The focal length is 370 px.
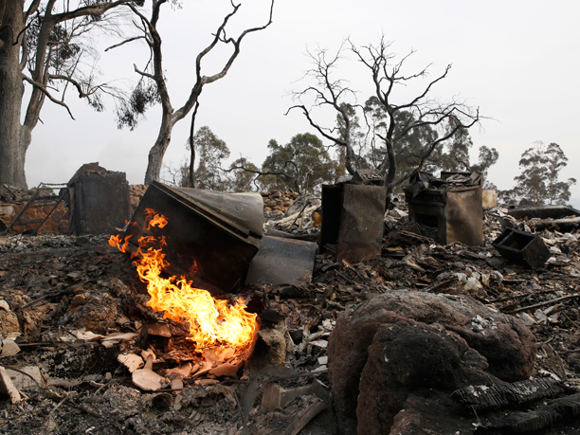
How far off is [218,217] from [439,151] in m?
31.8

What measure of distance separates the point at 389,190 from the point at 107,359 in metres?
12.3

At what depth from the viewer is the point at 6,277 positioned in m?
5.27

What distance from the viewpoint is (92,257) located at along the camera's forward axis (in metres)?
5.97

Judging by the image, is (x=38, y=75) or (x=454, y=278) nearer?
(x=454, y=278)

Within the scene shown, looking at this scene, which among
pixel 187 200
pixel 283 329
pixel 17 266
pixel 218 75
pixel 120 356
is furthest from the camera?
pixel 218 75

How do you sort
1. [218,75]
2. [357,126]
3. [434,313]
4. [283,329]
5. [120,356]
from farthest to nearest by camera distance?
[357,126]
[218,75]
[283,329]
[120,356]
[434,313]

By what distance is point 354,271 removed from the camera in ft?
19.9

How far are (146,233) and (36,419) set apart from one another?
2.54 m

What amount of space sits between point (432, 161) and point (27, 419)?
64.7ft

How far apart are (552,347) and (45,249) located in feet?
25.1

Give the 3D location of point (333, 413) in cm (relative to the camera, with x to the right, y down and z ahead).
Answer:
(29, 132, 251)

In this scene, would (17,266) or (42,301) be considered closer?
(42,301)

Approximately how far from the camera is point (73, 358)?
3.35 meters

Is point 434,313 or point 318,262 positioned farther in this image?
point 318,262

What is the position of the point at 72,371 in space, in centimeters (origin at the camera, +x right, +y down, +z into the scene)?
(-197, 139, 328)

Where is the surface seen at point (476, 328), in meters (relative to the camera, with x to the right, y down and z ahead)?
(1.14, 0.68, 2.34)

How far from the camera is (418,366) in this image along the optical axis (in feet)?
6.46

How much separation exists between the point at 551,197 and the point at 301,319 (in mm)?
32922

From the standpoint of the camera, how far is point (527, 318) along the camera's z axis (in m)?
4.31

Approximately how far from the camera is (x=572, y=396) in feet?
6.25

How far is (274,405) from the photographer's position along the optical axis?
2.74 metres

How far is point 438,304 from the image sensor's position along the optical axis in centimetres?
245
